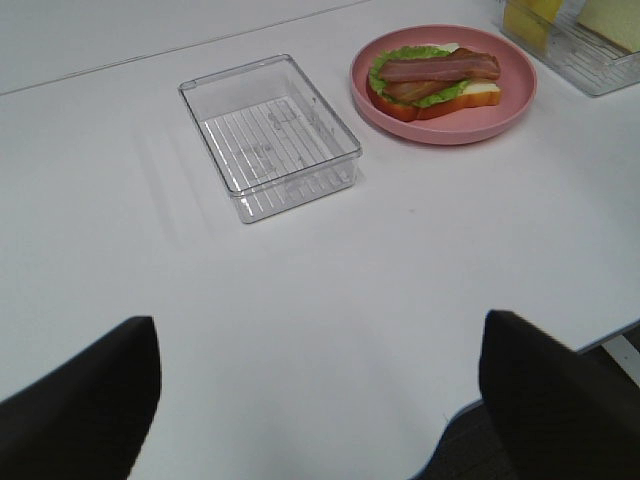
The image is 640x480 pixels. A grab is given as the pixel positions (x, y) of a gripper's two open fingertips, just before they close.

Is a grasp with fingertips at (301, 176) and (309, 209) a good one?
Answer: Yes

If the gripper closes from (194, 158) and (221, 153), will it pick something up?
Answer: Yes

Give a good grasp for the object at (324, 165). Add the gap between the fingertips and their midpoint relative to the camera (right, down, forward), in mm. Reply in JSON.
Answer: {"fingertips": [[190, 159], [223, 147]], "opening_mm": 36, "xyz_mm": [-115, -67, 512]}

